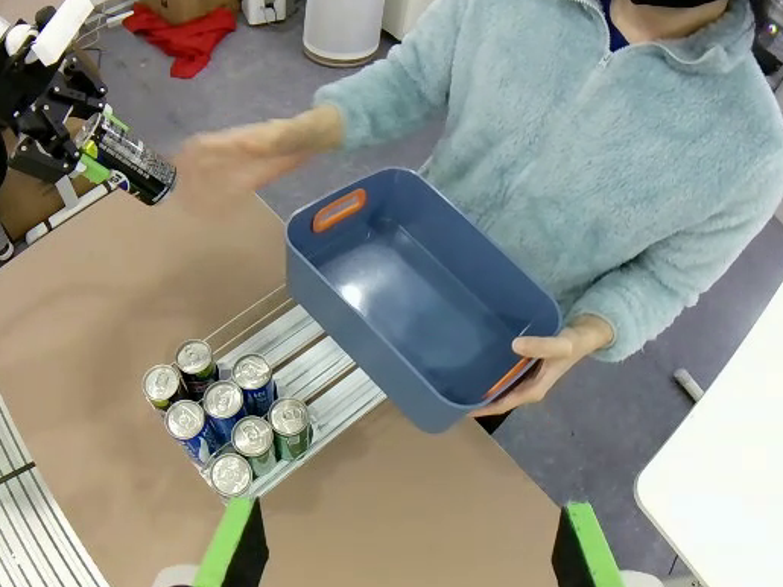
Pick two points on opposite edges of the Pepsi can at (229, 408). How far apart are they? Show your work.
True size ≈ 4.9 cm
Opposite edges: (208, 418), (243, 403)
Apparent size = √((243 − 208)² + (418 − 403)²) = 38 px
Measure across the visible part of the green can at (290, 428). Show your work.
True size ≈ 4.8 cm
Opposite edges: (273, 433), (310, 424)
Apparent size = √((310 − 273)² + (433 − 424)²) = 38 px
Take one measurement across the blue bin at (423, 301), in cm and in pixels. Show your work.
True size ≈ 29.3 cm
Opposite edges: (327, 198), (508, 387)
Apparent size = √((508 − 327)² + (387 − 198)²) = 262 px
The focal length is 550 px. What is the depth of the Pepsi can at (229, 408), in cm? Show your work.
Distance from the camera = focal length × true size ÷ apparent size = 550 × 4.9 ÷ 38 = 70.9 cm
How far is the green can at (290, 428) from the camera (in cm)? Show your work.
Distance from the camera = focal length × true size ÷ apparent size = 550 × 4.8 ÷ 38 = 69.5 cm
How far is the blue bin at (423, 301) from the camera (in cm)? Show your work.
Distance from the camera = focal length × true size ÷ apparent size = 550 × 29.3 ÷ 262 = 61.5 cm
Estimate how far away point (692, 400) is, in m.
1.999
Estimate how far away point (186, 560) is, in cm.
70.3
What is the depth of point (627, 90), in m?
0.514
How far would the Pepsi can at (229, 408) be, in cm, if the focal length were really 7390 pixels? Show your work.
Distance from the camera = focal length × true size ÷ apparent size = 7390 × 4.9 ÷ 38 = 952.9 cm
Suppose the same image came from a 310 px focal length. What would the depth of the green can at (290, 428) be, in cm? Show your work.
Distance from the camera = focal length × true size ÷ apparent size = 310 × 4.8 ÷ 38 = 39.2 cm
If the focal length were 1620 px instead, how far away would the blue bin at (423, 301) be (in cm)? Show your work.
Distance from the camera = focal length × true size ÷ apparent size = 1620 × 29.3 ÷ 262 = 181.2 cm
